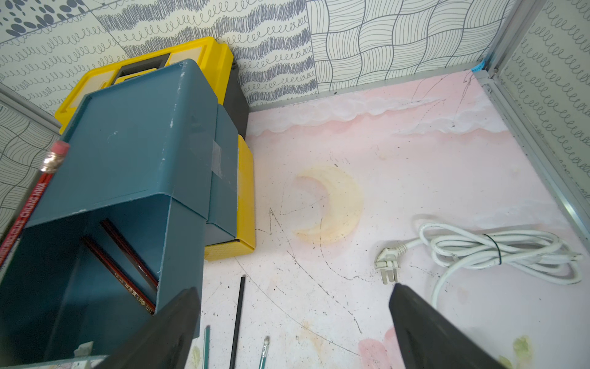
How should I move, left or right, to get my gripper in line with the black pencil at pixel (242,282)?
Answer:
left
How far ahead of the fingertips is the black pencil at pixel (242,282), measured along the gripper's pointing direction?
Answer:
181 mm
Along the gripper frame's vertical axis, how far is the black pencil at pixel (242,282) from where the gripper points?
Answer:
215 mm down
